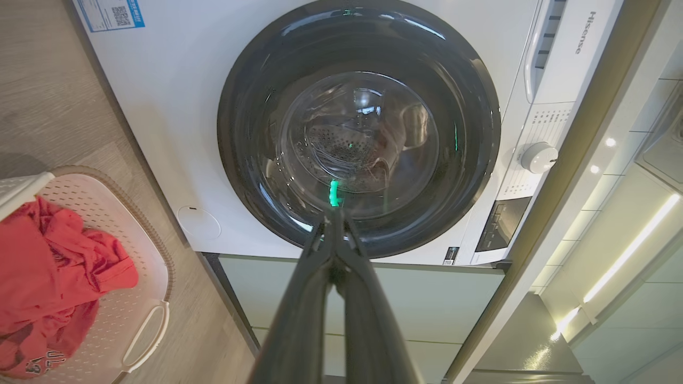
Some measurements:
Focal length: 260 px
Q1. Which way would a fan aimed from the white knob located at [539, 158] at the white handle located at [129, 368] push the air, right or left as seen by the camera?
A1. left

Q2. If a level laser beam moves downward across the image from its top, which of the white knob located at [539, 158] or the white handle located at [129, 368] does it cross first?
A2. the white knob

Q3. A horizontal line sweeps up the photo from the bottom edge. Which of the white handle located at [129, 368] or the white knob located at [539, 158] does it touch first?
A3. the white handle

Q4. If you were aiming the camera, would you swing it right or left to put the white handle located at [129, 368] dead centre?
A4. left

